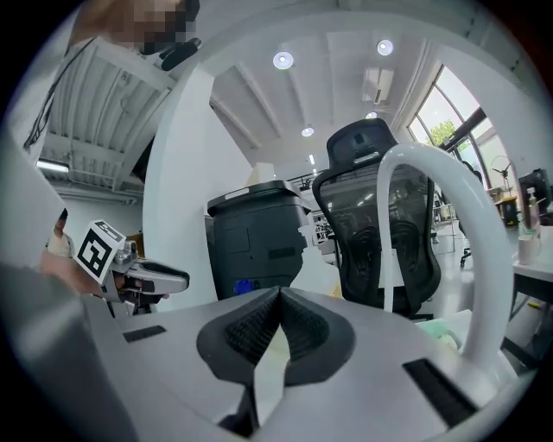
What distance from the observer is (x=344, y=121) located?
16.135ft

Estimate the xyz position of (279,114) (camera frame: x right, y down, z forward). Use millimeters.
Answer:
(-4, -4897, 4896)

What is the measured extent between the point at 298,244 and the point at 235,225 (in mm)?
326

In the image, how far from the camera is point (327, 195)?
55.8 cm

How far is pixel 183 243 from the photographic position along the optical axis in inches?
19.32

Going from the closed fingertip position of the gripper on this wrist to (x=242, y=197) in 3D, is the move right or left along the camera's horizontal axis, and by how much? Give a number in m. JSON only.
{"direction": "left", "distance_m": 0.166}

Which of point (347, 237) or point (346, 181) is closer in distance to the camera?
point (346, 181)

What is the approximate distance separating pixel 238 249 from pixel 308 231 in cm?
49.1

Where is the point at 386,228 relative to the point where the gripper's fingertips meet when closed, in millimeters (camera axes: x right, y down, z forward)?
(167, -45, 56)

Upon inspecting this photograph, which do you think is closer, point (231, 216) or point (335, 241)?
point (231, 216)

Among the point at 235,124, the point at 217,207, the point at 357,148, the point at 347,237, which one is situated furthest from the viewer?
the point at 235,124

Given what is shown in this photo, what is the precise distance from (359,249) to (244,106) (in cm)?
643.9

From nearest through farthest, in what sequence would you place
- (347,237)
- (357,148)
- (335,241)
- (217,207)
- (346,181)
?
1. (357,148)
2. (346,181)
3. (347,237)
4. (217,207)
5. (335,241)

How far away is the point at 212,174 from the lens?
176.9cm

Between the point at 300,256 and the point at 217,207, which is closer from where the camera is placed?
the point at 300,256

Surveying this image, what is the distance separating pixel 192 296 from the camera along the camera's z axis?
461 millimetres

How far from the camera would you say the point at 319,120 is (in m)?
5.161

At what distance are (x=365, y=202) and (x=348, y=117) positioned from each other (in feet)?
23.045

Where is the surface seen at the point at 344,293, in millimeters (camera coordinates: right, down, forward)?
(332, 367, 583)

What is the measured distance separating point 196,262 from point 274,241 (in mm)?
380

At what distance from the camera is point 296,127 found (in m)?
5.643

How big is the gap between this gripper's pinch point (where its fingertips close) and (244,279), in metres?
0.575

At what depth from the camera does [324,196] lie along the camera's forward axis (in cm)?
56.5

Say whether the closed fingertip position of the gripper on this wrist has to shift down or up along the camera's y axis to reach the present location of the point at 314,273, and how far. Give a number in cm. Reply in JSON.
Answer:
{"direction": "down", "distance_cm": 3.2}

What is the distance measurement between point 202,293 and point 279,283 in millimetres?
367

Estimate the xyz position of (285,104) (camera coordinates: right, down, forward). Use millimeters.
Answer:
(255, -5047, 4456)

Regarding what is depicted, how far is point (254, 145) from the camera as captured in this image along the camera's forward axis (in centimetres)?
616.8
